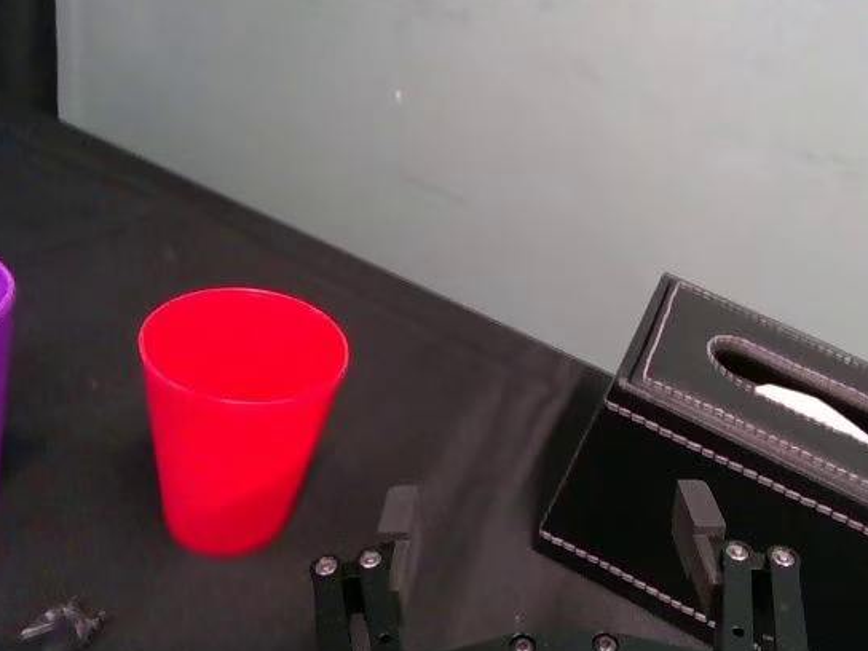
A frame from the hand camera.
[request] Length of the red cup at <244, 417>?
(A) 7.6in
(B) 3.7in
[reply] B
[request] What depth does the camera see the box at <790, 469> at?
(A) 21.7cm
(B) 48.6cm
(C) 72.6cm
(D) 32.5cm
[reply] A
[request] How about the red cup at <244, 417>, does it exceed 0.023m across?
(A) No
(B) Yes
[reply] B
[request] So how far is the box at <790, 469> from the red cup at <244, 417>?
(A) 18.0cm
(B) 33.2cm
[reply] A
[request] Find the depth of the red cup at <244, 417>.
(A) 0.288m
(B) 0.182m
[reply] B
